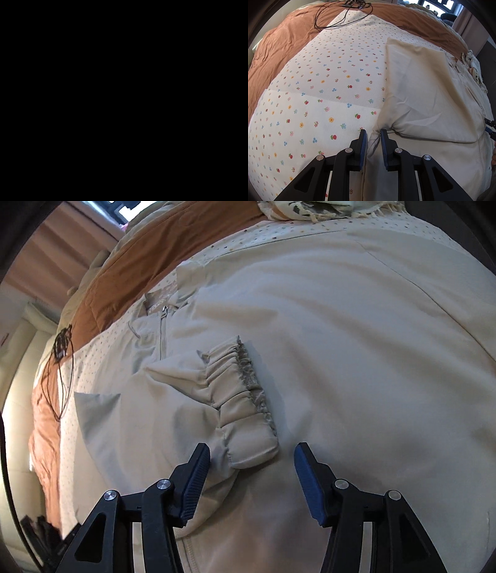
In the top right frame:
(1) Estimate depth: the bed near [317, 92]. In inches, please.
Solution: approx. 5.3 in
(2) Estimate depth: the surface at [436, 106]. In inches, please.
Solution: approx. 6.0 in
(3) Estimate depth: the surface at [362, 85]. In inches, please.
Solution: approx. 6.2 in
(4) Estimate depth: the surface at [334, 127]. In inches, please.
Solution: approx. 4.5 in
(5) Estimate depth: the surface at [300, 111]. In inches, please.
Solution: approx. 4.5 in
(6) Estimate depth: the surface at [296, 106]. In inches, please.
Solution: approx. 4.6 in
